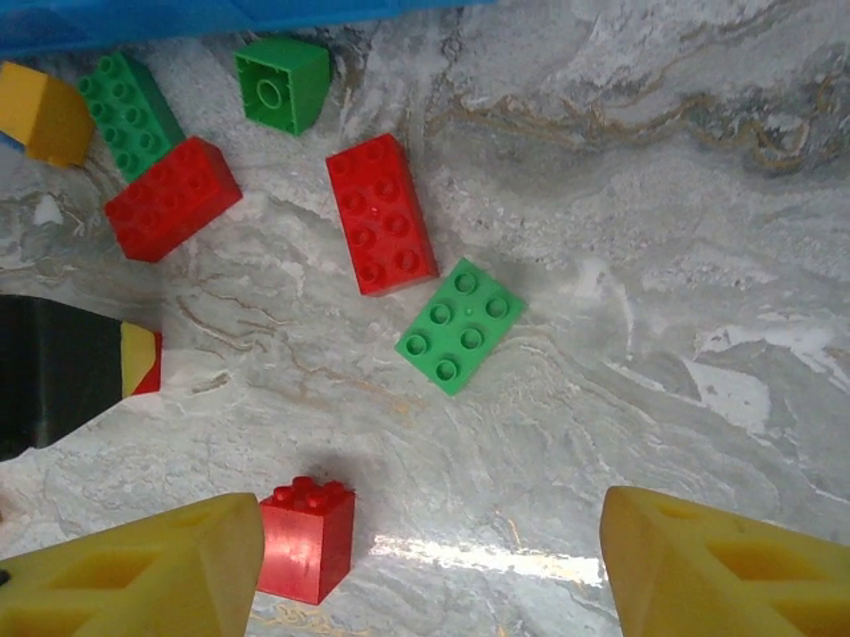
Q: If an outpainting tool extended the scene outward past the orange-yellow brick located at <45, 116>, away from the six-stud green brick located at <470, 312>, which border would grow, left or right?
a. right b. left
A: b
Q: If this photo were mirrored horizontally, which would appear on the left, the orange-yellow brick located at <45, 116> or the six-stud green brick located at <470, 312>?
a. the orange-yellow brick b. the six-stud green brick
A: b
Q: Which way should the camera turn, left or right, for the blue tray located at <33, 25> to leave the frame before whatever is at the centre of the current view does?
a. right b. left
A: a
